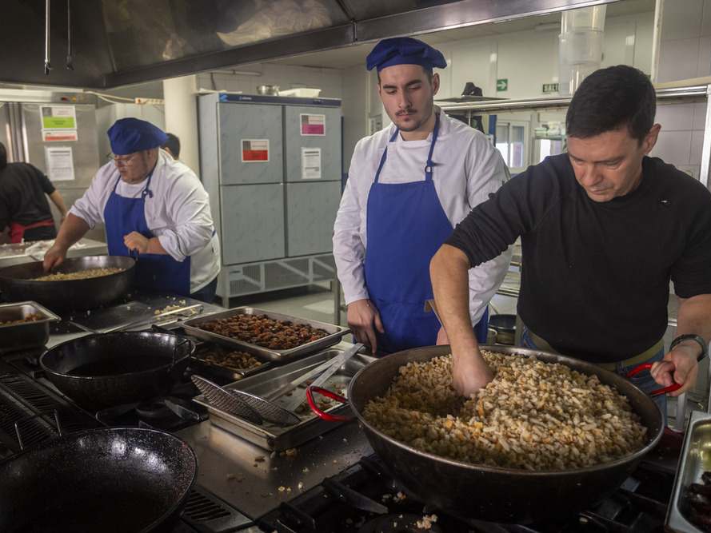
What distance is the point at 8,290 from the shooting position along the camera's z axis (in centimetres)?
235

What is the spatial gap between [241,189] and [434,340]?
445cm

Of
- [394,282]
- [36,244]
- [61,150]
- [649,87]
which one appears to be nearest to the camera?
[649,87]

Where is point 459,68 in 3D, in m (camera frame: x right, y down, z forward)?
(1.44, -2.75, 7.81)

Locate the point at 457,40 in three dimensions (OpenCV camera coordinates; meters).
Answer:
(1.41, -3.15, 7.83)

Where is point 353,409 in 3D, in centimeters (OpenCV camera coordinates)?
(0, 26, 102)

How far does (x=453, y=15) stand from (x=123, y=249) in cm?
229

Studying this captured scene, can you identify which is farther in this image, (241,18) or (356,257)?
(356,257)

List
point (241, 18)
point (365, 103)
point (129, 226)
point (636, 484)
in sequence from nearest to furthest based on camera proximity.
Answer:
1. point (636, 484)
2. point (241, 18)
3. point (129, 226)
4. point (365, 103)

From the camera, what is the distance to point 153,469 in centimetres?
106

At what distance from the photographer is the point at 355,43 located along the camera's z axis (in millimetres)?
1683

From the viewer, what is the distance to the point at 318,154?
6.73m

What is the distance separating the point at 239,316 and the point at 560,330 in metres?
1.22

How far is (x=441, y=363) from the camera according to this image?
4.34ft

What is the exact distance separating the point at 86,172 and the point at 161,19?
188 inches

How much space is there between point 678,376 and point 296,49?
144 cm

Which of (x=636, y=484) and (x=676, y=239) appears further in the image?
(x=676, y=239)

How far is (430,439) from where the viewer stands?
3.34 ft

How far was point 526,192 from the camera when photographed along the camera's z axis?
1587 mm

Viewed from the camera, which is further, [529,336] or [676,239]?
[529,336]

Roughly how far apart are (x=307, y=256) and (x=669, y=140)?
13.8ft

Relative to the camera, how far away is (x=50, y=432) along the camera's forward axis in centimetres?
135

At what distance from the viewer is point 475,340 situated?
50.6 inches
